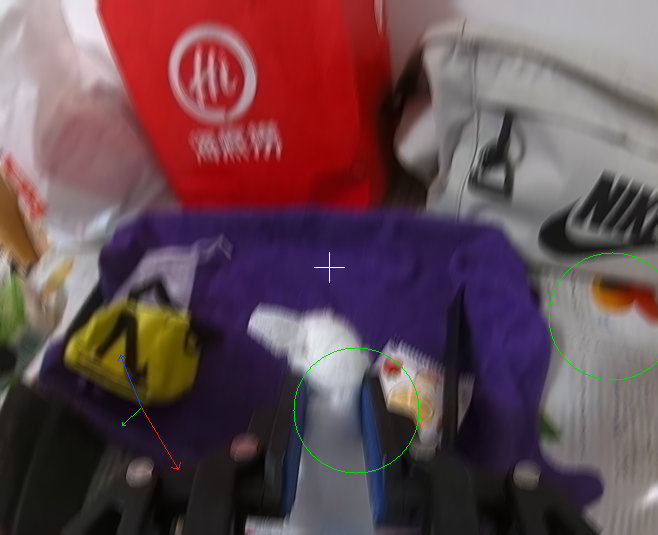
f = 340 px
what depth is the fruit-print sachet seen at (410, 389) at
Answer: 18.7 cm
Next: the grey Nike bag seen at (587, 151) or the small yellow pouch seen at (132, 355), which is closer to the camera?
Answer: the grey Nike bag
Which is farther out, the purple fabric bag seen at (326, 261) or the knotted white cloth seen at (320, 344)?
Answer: the purple fabric bag
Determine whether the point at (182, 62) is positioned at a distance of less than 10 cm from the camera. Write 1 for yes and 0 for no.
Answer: 0
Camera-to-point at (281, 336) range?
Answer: 12.0 cm
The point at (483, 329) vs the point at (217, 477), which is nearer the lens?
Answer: the point at (217, 477)
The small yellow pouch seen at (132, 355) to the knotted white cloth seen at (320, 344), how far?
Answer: 17.7 cm
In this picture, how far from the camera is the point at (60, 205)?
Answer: 29.2 cm
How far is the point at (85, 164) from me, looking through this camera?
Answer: 28.4 cm
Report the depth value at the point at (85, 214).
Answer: 31.5 cm
